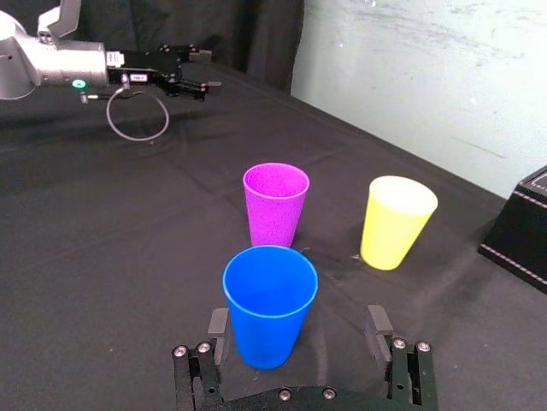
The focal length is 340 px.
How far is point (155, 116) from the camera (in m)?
0.619
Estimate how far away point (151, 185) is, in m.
0.445
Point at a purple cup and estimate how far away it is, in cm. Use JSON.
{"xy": [276, 186], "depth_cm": 36.0}
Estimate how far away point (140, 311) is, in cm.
29.2
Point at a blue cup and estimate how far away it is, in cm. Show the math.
Pixel: (270, 282)
Opposite edges: (262, 246), (287, 358)
Size in the image = sqrt((287 - 262)^2 + (358 - 246)^2) = 115 px
Real size ≈ 8.8 cm
Distance = focal length * real size / size in the image = 340 * 8.8 / 115 = 26.0 cm
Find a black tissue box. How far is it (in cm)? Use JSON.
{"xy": [515, 243], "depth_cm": 34.7}
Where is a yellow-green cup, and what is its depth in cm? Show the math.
Pixel: (388, 243)
Opposite edges: (362, 259), (413, 181)
Size in the image = sqrt((413 - 362)^2 + (259 - 181)^2) = 93 px
Real size ≈ 9.5 cm
Distance = focal length * real size / size in the image = 340 * 9.5 / 93 = 34.7 cm
